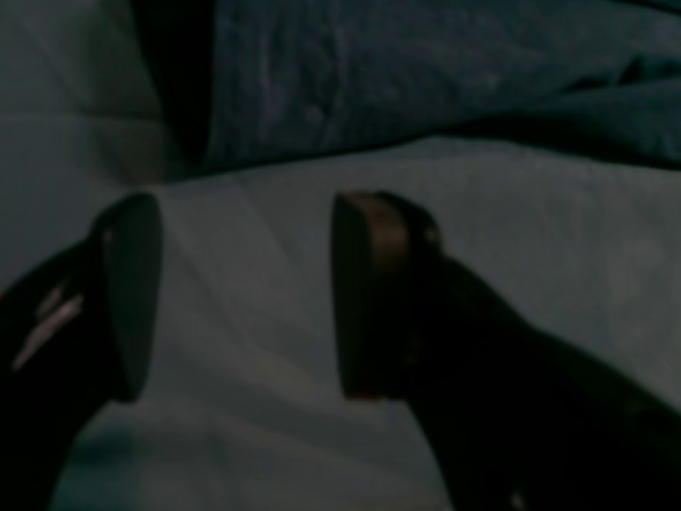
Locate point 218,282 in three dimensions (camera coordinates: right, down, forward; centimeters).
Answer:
(-5.0, 1.1, 19.1)

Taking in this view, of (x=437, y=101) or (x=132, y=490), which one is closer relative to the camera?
(x=132, y=490)

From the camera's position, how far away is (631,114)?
0.945ft

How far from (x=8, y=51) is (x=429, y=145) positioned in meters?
0.18

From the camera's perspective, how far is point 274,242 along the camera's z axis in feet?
0.66

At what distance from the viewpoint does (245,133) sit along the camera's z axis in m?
0.19

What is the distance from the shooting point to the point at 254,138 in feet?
0.63

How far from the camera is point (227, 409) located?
0.19 metres

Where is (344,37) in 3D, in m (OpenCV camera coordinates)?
(0.000, -0.095, 0.215)

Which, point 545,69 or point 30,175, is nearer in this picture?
point 30,175

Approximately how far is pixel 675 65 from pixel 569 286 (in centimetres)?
14.4

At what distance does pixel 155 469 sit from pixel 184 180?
4.51 inches

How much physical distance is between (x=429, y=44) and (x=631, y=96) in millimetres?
126

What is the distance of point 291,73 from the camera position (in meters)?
0.20

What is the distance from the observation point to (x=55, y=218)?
16.4 centimetres

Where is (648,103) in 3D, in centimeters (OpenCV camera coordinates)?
(16.5, -8.2, 29.3)

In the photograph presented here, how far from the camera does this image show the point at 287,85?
0.20m

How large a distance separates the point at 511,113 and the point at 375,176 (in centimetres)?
8.1

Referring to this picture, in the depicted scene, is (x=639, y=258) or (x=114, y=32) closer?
(x=114, y=32)

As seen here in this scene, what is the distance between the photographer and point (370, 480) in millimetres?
216

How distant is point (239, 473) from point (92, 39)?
0.18 meters
